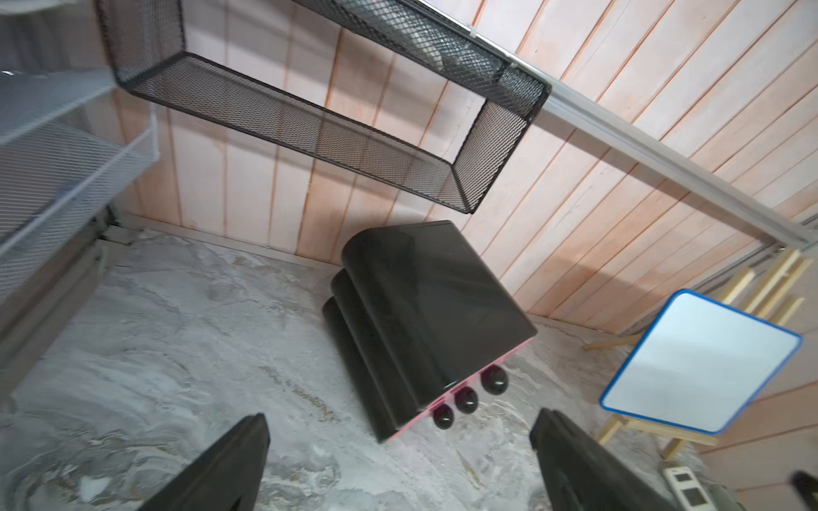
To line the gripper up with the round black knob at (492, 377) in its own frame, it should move 10 centimeters to the right and 15 centimeters down.
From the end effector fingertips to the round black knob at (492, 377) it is 24 centimeters.
